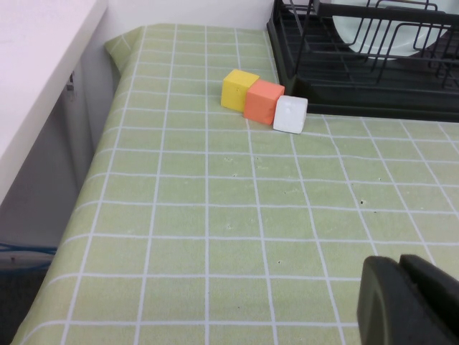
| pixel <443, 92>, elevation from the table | 3 cm |
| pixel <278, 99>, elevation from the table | 3 cm |
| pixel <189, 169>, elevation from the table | 0 cm |
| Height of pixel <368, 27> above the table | 6 cm |
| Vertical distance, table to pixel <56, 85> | 2 cm |
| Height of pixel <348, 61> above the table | 3 cm |
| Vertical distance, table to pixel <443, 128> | 0 cm |
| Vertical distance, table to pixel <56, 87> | 2 cm |
